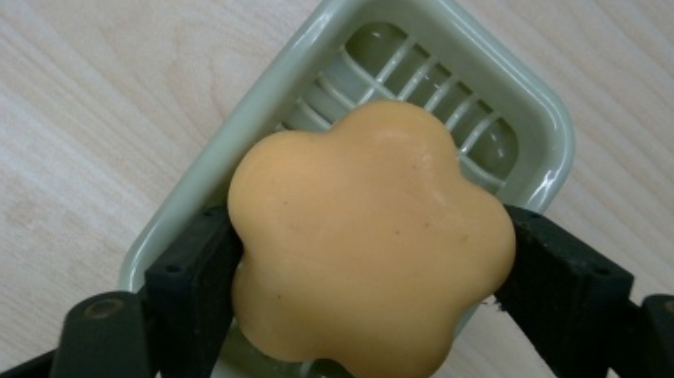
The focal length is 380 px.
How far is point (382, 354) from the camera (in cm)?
7.3
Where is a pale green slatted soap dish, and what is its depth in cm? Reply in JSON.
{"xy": [391, 46], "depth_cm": 11.8}
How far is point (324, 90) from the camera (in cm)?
11.4
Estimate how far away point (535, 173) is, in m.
0.11
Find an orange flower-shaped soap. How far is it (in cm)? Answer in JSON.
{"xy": [377, 238], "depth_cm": 7.3}
